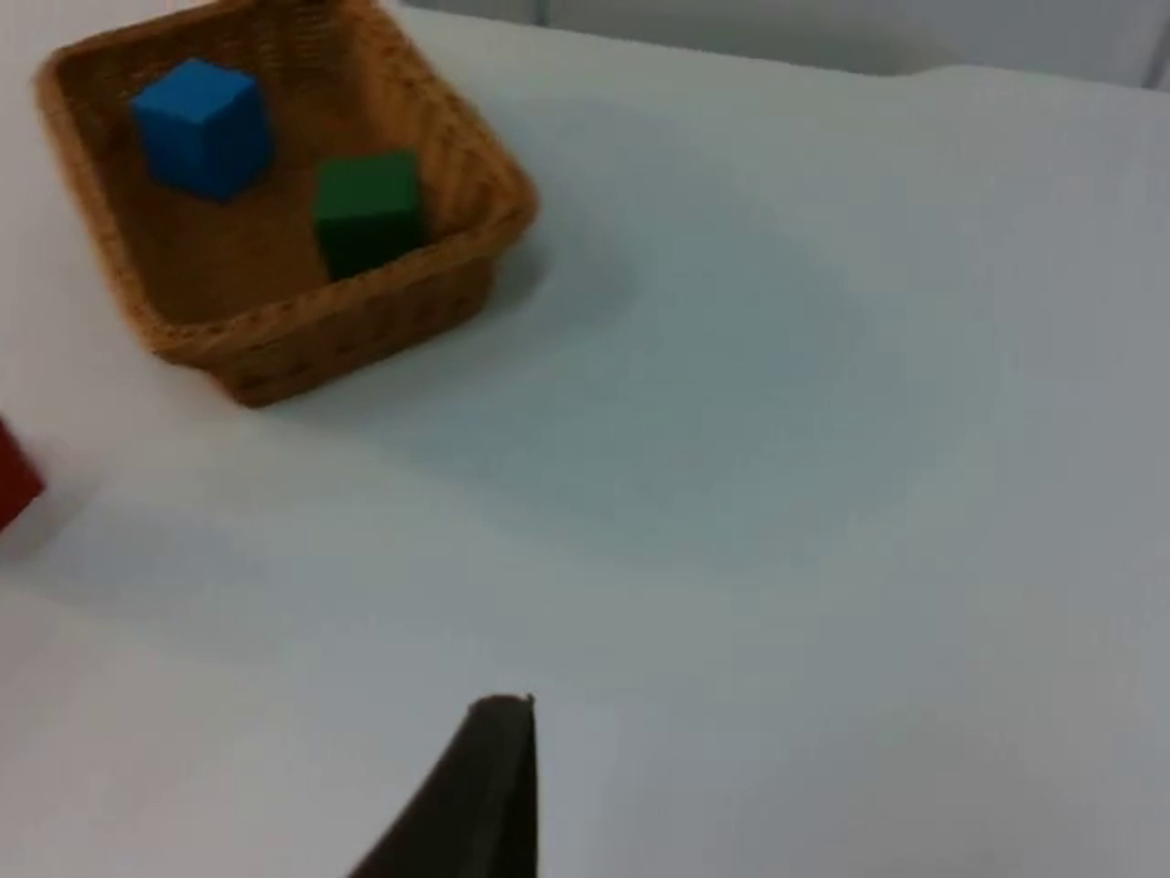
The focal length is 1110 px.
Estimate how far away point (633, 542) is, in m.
0.478
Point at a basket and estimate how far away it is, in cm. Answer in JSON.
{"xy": [348, 330], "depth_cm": 52.0}
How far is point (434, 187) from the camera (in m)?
0.607
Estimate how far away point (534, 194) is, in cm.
52.9
